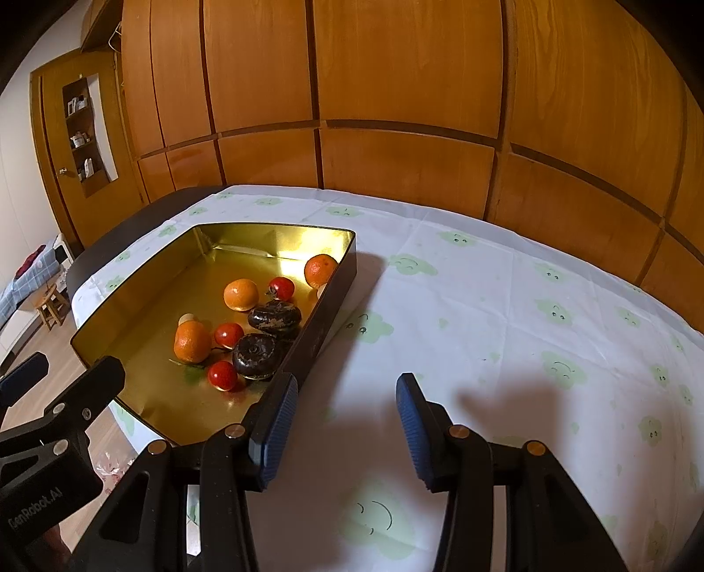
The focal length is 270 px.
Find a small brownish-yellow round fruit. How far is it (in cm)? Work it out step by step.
Position in the image: (240, 295)
Endpoints: (241, 278), (241, 311)
Span in pixels = 311 - 278 = 33 px
True span: about 3.4 cm
Depth = focal length * true span / span in pixels = 270 * 3.4 / 33 = 27.8 cm
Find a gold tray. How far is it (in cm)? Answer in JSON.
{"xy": [187, 276], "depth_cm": 34.7}
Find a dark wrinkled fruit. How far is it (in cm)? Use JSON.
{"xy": [258, 354], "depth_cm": 21.3}
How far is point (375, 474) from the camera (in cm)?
16.5
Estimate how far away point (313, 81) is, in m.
0.421
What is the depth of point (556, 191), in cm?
33.9
